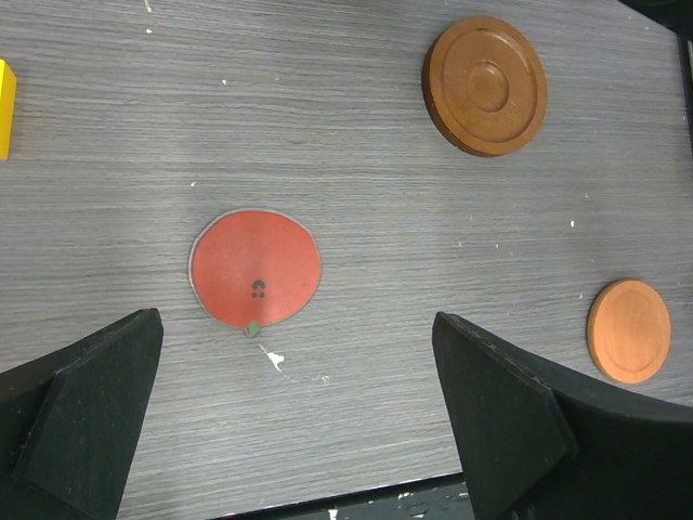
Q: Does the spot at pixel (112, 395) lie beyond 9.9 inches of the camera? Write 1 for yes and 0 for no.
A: 0
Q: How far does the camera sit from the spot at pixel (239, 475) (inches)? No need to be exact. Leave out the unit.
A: 12
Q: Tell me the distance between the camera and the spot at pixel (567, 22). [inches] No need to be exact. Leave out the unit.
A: 17
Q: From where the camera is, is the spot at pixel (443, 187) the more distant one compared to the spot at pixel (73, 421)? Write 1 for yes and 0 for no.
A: 1
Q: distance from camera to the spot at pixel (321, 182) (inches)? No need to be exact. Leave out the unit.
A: 13
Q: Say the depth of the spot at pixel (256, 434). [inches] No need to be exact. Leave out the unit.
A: 12
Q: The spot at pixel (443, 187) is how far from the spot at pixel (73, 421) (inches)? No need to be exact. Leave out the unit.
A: 13
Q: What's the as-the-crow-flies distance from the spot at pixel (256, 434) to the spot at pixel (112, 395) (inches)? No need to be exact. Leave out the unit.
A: 9
